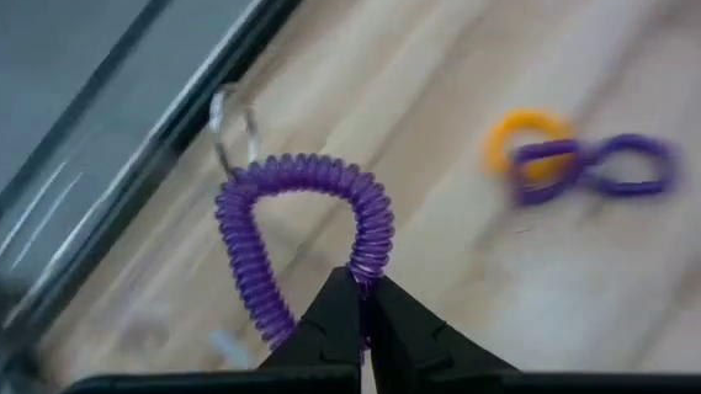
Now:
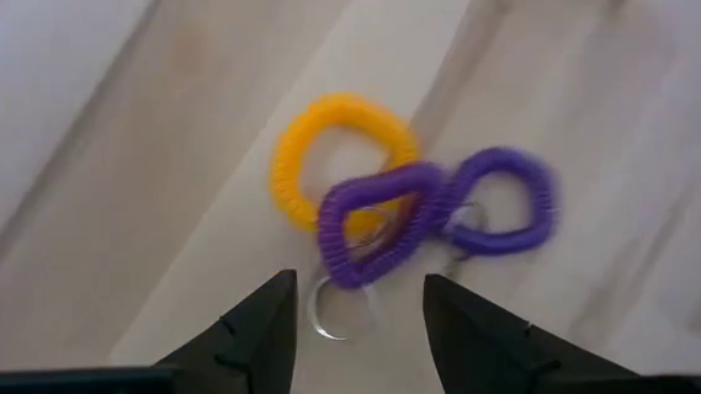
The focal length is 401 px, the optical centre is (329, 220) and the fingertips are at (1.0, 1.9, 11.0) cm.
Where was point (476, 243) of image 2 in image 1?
[611, 187]
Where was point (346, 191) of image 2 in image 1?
[525, 148]
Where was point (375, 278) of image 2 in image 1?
[543, 201]
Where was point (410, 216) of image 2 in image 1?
[569, 169]
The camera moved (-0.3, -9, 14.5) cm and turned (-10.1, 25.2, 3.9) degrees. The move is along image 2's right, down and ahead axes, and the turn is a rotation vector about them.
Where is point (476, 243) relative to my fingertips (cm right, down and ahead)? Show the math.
In image 1: (611, 187)
Lens distortion: small
Without the rotation = (611, 187) rotated by (10.1, -25.2, -3.9) degrees = (399, 114)
Disparity in y = 114 - 243 = -129 px
Pixels from centre = 114 - 220 = -106 px
Depth = (focal length * move down - pixels from centre * move ahead) / disparity = (401 * (-9) - (-106) * 14.5) / (-129) = (-3609 - (-1537)) / (-129) = -2072 / (-129) = 16.1 cm
Right of the camera = (x - centre x) * depth / focal length = (476 - 329) * 16.1 / 401 = 5.9 cm
Down from the camera = (y - centre y) * depth / focal length = (243 - 220) * 16.1 / 401 = 0.9 cm
From the fingertips = (right, down, depth) - fingertips = (5.9, 0.9, 16.1) - (1.0, 1.9, 11.0) = (4.9, -1.0, 5.1) cm
Would closing now pinch that exact spot? no
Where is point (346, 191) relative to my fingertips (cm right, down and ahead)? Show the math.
In image 1: (525, 148)
Lens distortion: small
Without the rotation = (525, 148) rotated by (10.1, -25.2, -3.9) degrees = (332, 76)
Disparity in y = 76 - 191 = -115 px
Pixels from centre = 76 - 220 = -144 px
Depth = (focal length * move down - pixels from centre * move ahead) / disparity = (401 * (-9) - (-144) * 14.5) / (-115) = (-3609 - (-2088)) / (-115) = -1521 / (-115) = 13.2 cm
Right of the camera = (x - centre x) * depth / focal length = (346 - 329) * 13.2 / 401 = 0.6 cm
Down from the camera = (y - centre y) * depth / focal length = (191 - 220) * 13.2 / 401 = -1.0 cm
From the fingertips = (right, down, depth) - fingertips = (0.6, -1.0, 13.2) - (1.0, 1.9, 11.0) = (-0.4, -2.9, 2.2) cm
Would closing now pinch that exact spot? no
